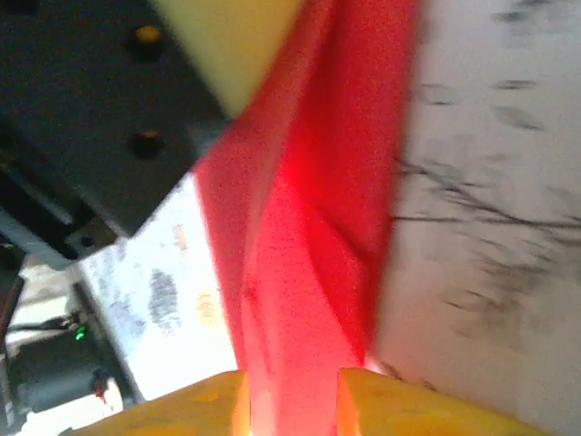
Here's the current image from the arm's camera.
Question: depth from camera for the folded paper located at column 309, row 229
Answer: Its depth is about 10.2 cm.

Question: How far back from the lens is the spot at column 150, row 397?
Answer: 29.1 cm.

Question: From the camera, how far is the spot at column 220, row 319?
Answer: Around 16.6 cm.

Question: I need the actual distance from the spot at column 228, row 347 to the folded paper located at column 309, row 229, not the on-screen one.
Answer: About 8.0 cm.

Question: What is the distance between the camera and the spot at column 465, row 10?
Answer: 6.6 cm or so.

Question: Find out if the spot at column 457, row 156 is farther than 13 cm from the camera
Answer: No

